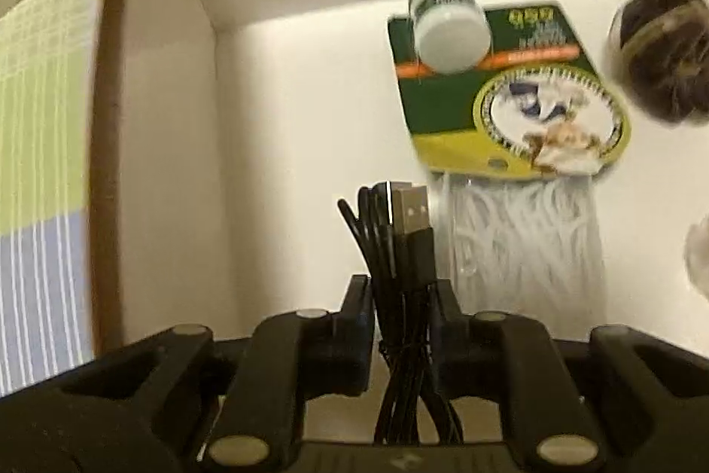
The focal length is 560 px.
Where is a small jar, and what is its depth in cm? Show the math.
Location: (451, 34)
Endpoints: (413, 32), (485, 14)
Span in the image = √((485 - 413)² + (32 - 14)²) = 74 px
True span ≈ 3.1 cm
Distance = focal length · true span / span in the image = 560 · 3.1 / 74 = 23.5 cm
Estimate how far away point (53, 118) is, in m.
0.249
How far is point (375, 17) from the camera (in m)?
0.269
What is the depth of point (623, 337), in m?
0.091
